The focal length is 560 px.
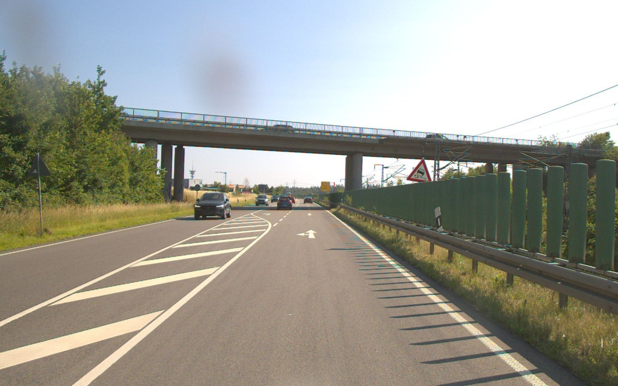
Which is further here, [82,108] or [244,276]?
[82,108]

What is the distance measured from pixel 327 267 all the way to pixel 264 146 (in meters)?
53.4

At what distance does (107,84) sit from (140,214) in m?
10.9

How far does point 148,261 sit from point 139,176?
35.2 m

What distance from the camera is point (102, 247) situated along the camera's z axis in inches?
628

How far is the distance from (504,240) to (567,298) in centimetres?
243

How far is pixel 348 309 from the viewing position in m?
7.62

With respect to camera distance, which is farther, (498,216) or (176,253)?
(176,253)

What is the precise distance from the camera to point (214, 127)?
58.9 m

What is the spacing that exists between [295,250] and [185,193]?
6357 centimetres

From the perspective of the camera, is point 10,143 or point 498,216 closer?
point 498,216

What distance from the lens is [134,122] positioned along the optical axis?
181ft

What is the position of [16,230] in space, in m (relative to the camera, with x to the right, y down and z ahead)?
(-10.87, 1.32, 21.15)

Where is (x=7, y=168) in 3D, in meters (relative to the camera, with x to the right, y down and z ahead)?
(-12.68, -0.96, 23.91)

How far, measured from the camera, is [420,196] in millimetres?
17022

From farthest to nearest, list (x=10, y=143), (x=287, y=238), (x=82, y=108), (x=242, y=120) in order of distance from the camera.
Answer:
(x=242, y=120) > (x=82, y=108) > (x=10, y=143) > (x=287, y=238)

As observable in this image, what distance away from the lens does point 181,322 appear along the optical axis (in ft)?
22.3

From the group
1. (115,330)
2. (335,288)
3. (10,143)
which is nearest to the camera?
(115,330)

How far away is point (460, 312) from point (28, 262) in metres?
9.83

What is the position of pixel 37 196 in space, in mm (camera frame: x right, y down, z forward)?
(-12853, 172, 26881)

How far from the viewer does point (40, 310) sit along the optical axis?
740 cm

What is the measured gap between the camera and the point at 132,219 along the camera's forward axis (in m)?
31.7

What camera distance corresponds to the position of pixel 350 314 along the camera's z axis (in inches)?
287
